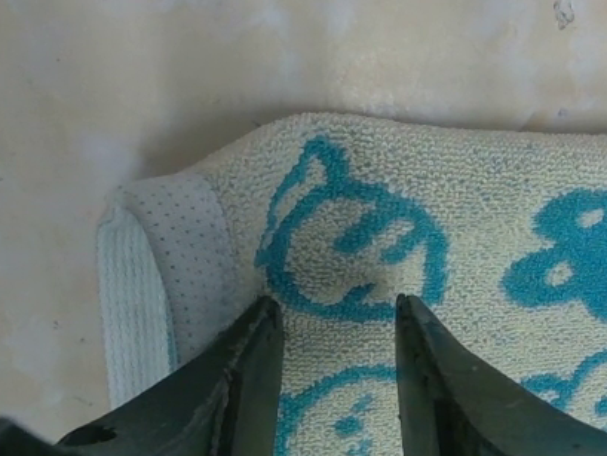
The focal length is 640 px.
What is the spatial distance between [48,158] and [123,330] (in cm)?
3.9

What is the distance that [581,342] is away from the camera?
0.175m

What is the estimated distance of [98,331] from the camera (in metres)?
0.144

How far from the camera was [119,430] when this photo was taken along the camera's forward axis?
0.246 ft

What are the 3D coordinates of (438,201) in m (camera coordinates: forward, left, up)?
(0.148, -0.032, 0.006)

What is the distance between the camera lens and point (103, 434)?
0.073 meters

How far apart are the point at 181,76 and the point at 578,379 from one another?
0.442 ft

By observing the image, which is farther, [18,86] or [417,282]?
[417,282]

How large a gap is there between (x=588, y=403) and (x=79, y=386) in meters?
0.139

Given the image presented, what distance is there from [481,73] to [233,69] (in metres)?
0.061

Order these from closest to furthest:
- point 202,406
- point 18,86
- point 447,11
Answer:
point 202,406, point 18,86, point 447,11

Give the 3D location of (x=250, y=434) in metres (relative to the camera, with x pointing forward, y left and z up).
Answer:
(0.097, 0.008, -0.031)

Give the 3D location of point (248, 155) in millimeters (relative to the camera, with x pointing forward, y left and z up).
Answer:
(134, 11, 15)

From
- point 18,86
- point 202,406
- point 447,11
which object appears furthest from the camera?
point 447,11

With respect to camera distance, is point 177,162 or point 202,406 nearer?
point 202,406

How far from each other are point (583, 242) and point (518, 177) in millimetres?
30

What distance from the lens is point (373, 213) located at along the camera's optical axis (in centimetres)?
14.4

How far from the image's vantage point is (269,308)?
13.5 cm

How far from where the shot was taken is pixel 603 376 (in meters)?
0.181

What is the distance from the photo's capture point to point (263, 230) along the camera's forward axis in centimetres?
13.8

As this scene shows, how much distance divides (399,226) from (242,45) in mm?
53

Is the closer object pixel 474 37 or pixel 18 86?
pixel 18 86

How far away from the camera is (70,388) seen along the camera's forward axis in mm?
146
